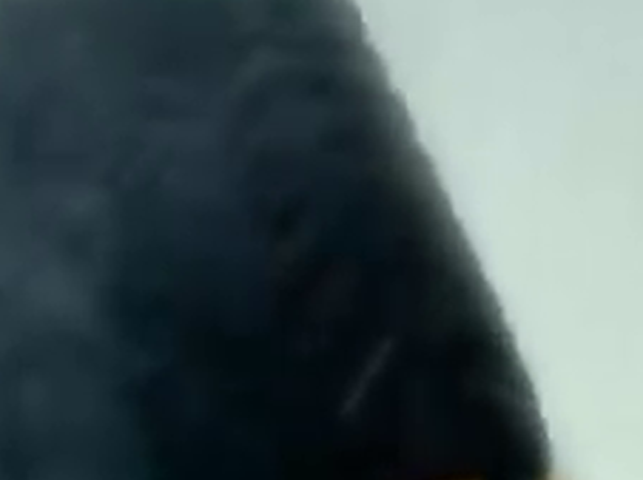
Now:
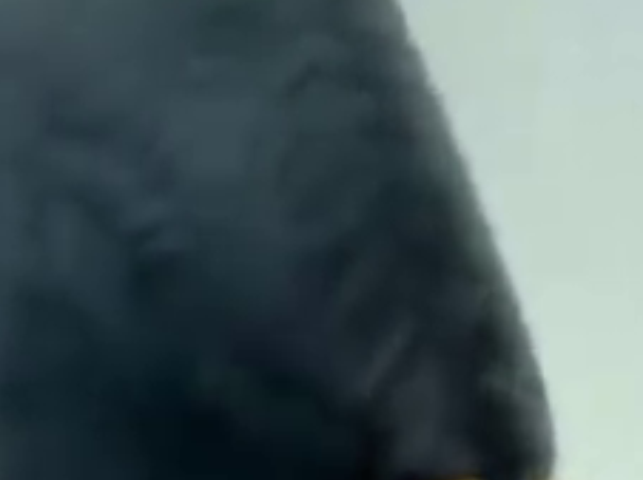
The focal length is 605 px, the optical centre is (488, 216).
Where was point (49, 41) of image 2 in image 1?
[9, 141]
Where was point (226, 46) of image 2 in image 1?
[119, 303]
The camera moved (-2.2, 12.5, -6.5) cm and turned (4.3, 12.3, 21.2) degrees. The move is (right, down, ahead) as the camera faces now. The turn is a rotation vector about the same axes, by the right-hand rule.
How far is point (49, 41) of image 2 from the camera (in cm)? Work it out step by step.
Match in image 1: (9, 141)
Lens distortion: too large to triangulate
Depth by eye ≈ 18.9 cm
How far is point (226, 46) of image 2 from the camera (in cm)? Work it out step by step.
Match in image 1: (119, 303)
Lens distortion: too large to triangulate
Depth by eye ≈ 17.5 cm
